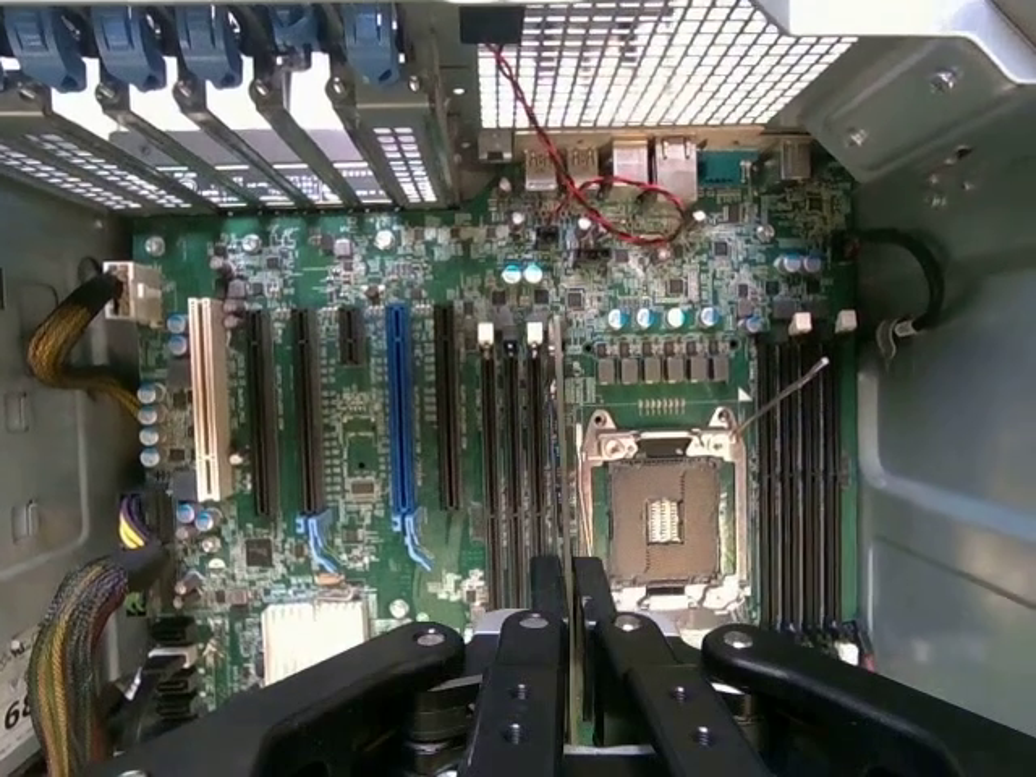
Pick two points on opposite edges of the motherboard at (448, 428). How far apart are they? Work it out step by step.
Actual span ~ 31.7 cm
Edges: (141, 462), (853, 384)
Apparent span = sqrt((853 - 141)**2 + (462 - 384)**2) = 716 px
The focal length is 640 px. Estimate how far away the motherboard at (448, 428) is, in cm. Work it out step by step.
Depth = focal length * actual span / apparent span = 640 * 31.7 / 716 = 28.3 cm
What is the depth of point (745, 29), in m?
0.171
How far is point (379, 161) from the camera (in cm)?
21.3
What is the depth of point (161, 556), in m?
0.228
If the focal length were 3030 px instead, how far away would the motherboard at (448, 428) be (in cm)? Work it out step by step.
Depth = focal length * actual span / apparent span = 3030 * 31.7 / 716 = 134.1 cm
